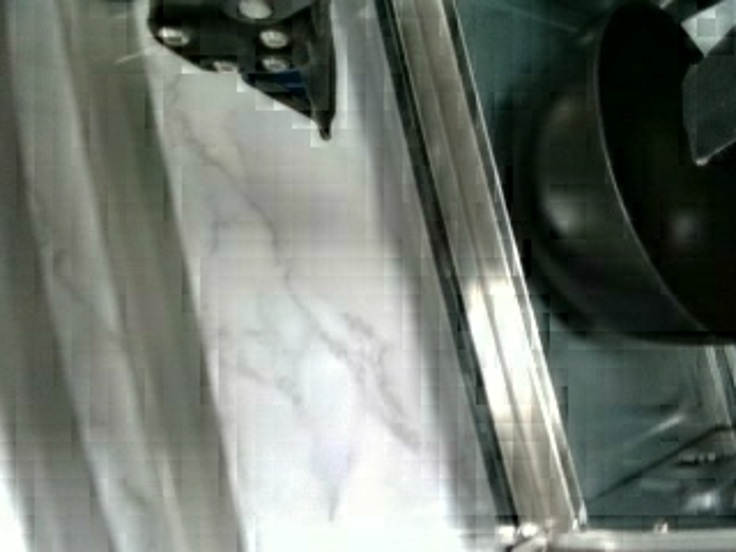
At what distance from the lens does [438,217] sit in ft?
1.04

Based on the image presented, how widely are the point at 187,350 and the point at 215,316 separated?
0.056ft

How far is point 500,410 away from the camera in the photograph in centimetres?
29.9

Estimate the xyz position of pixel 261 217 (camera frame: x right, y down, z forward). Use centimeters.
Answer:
(-4.2, -2.3, 28.1)

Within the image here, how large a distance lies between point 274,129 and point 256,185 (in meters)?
0.03

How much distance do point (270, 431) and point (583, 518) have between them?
131 mm

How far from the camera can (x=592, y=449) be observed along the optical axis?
349mm

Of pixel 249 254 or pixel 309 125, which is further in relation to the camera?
pixel 309 125

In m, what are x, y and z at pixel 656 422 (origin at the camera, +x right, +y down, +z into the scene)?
(0.158, 0.080, 0.391)

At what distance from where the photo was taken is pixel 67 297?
0.22m

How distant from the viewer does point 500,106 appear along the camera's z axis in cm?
35.9

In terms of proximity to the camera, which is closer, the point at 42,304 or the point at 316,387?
the point at 42,304

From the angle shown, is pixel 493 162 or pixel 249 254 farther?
pixel 493 162

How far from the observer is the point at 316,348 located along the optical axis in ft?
0.93

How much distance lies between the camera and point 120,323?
23.4 cm

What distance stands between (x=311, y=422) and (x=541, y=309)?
138mm

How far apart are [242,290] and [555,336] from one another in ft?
0.55

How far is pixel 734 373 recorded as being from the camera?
430 mm

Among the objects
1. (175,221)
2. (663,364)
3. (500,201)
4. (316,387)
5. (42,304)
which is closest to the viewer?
(42,304)

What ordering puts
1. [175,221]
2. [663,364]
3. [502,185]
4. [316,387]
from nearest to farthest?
1. [175,221]
2. [316,387]
3. [502,185]
4. [663,364]

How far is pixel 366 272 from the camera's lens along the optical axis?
1.016ft

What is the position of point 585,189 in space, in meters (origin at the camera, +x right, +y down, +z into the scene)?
(0.092, -0.037, 0.301)

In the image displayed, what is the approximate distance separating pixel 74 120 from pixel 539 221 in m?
0.20
